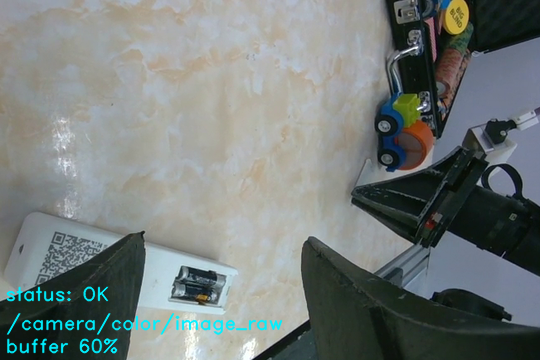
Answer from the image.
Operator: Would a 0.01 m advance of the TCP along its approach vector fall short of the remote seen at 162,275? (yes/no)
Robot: Yes
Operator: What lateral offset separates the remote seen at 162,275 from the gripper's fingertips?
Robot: 0.033 m left
